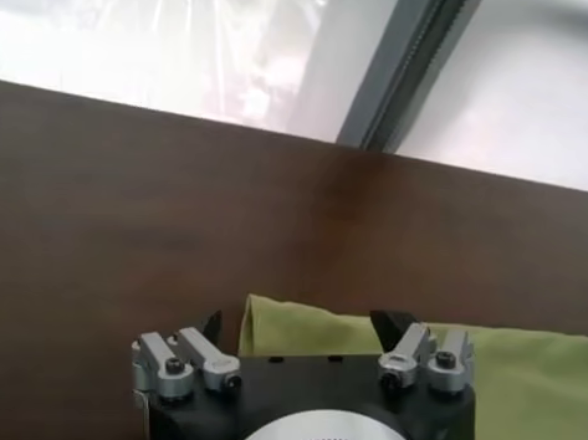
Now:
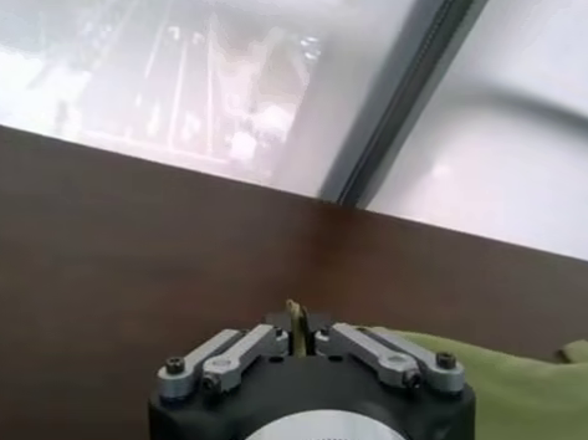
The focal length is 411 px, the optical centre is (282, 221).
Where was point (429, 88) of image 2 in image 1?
[463, 14]
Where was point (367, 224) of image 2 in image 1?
[396, 175]
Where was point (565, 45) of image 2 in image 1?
out of view
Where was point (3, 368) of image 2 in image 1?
out of view
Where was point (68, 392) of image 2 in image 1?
[45, 393]
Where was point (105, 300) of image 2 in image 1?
[89, 277]
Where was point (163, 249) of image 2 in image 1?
[159, 213]
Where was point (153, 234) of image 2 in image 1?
[146, 196]
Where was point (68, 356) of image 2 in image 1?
[45, 348]
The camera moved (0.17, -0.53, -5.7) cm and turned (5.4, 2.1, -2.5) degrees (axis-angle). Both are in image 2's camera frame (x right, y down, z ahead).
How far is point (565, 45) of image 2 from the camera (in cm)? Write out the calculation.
In image 1: out of view, so can't triangulate
Estimated depth ~ 56.0 cm
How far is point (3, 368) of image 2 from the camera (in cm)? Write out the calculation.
In image 1: out of view, so can't triangulate
Estimated depth ~ 23.2 cm
